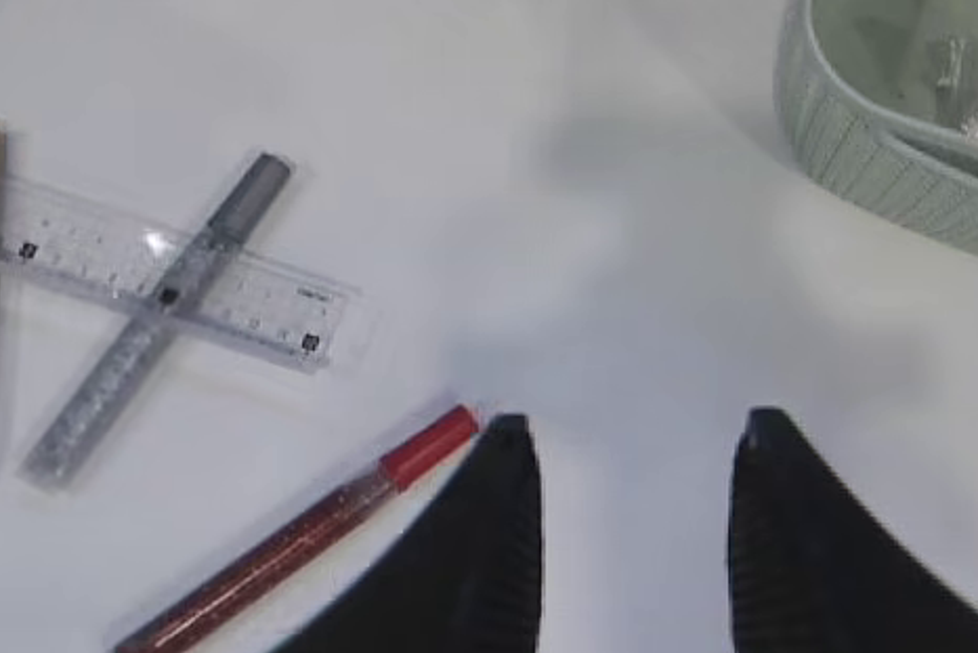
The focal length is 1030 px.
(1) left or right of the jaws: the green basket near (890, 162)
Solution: right
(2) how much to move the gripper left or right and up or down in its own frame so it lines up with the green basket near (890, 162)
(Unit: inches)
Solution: right by 3.4 in, down by 1.8 in
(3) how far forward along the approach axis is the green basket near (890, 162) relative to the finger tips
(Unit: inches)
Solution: 8.2 in
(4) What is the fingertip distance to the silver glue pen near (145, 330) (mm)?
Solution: 288 mm
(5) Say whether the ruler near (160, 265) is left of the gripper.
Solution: yes
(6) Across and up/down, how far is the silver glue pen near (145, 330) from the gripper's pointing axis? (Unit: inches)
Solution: left by 6.4 in, down by 4.2 in
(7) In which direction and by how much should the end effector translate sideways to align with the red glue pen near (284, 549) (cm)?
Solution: left by 10.8 cm
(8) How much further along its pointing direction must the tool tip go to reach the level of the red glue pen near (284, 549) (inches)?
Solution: 6.3 in
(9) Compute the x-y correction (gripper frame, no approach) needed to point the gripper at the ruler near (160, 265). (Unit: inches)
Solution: left by 6.4 in, down by 3.6 in
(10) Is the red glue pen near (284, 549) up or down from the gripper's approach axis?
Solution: down
